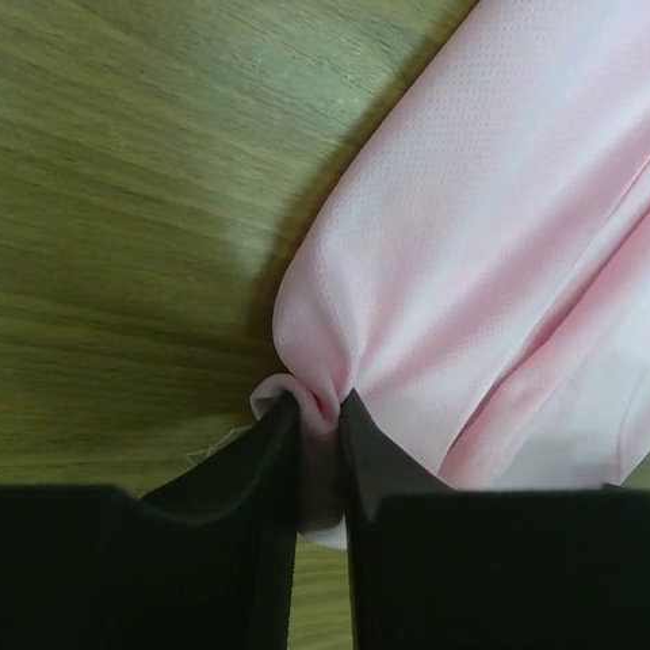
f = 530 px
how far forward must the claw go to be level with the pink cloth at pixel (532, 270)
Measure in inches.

1.6 in

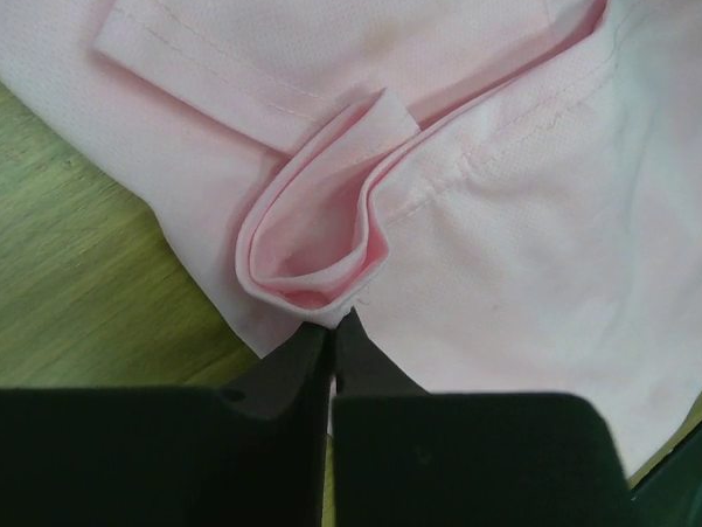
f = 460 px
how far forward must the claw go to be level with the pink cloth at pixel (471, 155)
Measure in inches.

1.3 in

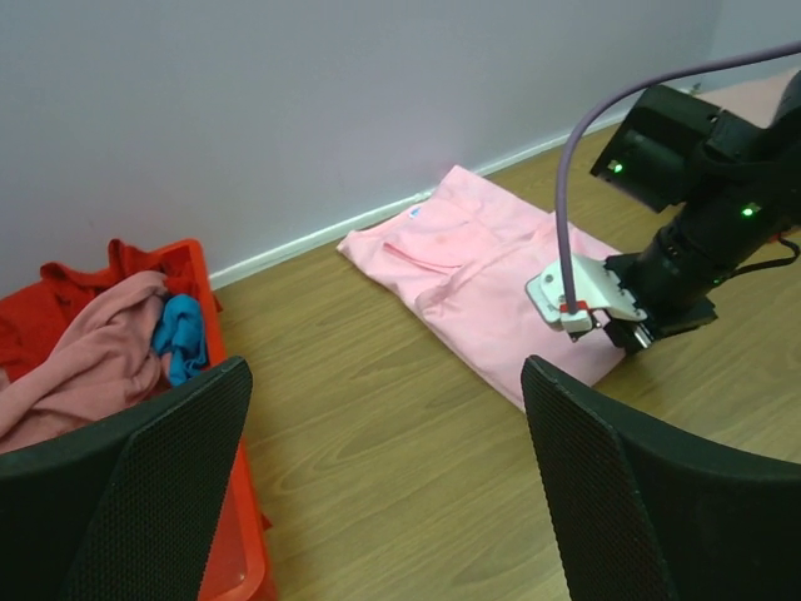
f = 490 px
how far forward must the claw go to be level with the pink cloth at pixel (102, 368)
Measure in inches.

5.9 in

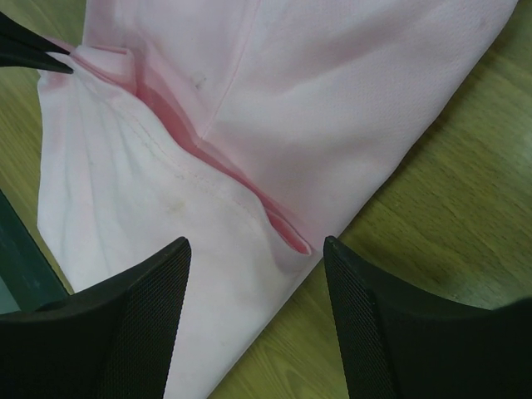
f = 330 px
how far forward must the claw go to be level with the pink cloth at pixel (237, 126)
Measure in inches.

2.5 in

